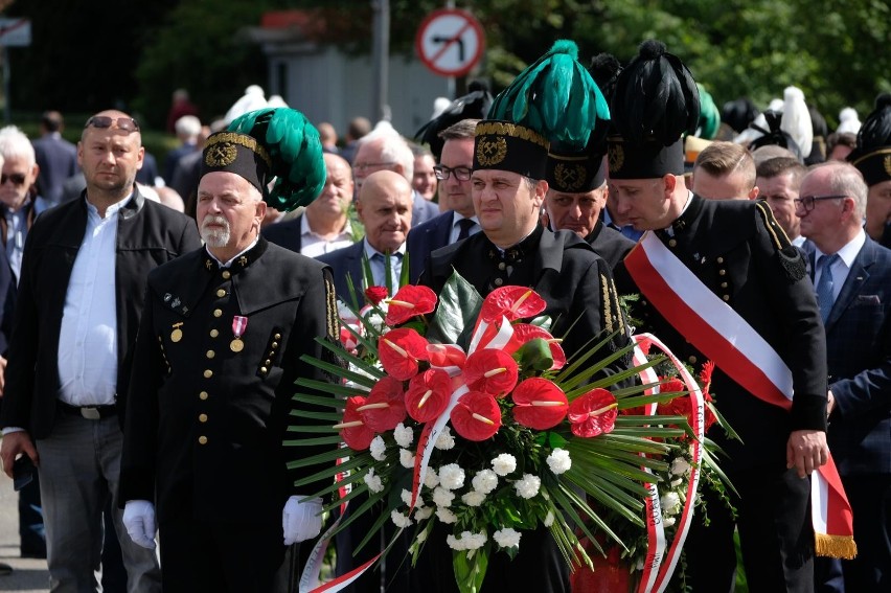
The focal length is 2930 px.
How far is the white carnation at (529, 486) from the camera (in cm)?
871.6
